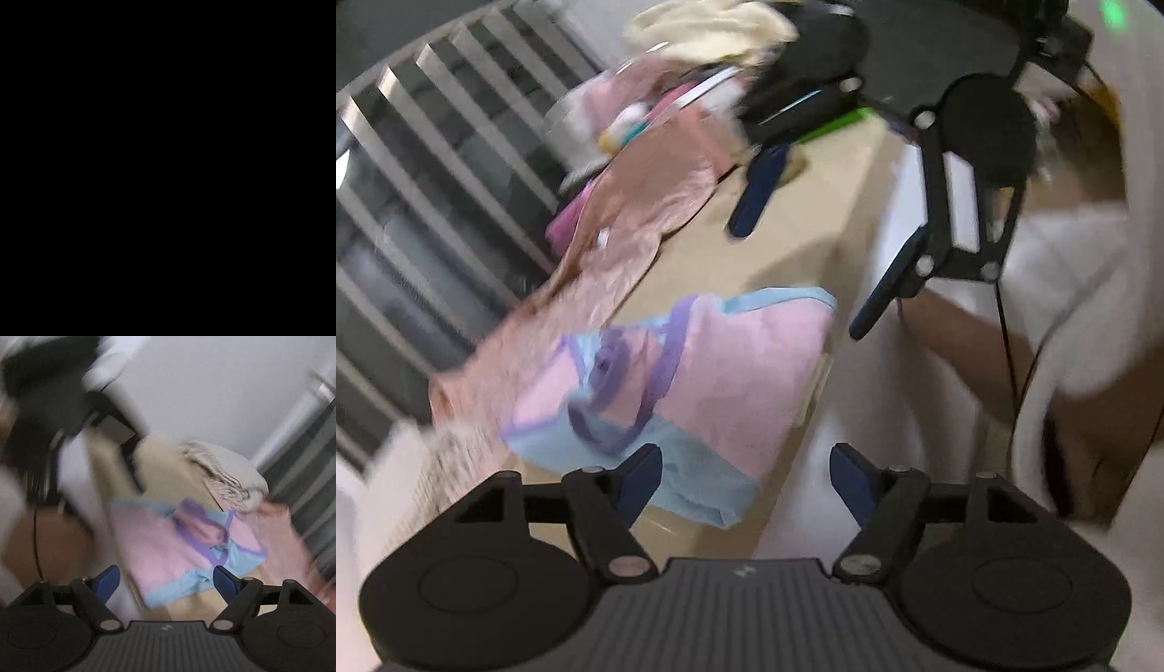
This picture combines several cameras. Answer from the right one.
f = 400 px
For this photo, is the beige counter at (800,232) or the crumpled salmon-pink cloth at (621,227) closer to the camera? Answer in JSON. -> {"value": "beige counter"}
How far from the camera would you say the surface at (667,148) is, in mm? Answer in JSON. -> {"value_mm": 565}
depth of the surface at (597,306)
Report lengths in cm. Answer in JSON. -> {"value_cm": 50.4}
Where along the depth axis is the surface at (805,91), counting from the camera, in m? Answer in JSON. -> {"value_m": 0.159}
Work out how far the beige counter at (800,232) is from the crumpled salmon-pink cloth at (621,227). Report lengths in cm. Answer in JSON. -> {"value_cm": 52.7}
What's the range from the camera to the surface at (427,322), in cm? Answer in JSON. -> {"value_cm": 69.7}
